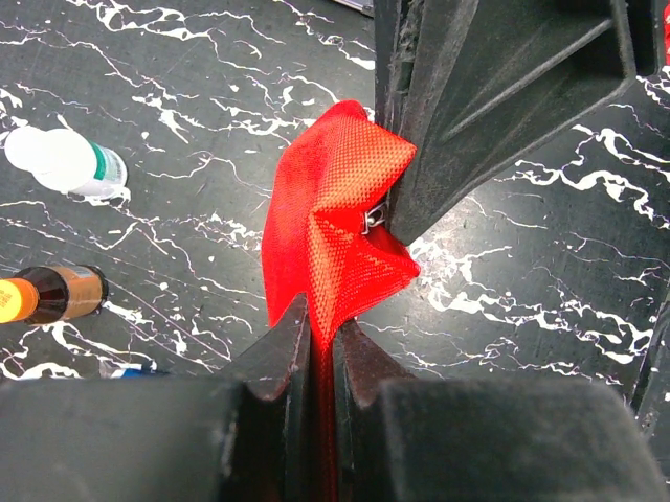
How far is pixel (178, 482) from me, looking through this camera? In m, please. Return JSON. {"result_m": 0.033}
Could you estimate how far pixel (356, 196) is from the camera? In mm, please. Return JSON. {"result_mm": 108}
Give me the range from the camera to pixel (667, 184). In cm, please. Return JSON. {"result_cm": 38.5}
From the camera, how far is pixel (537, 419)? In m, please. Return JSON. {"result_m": 0.031}
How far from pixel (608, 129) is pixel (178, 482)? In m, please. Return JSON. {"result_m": 0.467}
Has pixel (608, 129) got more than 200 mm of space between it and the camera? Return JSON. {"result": true}
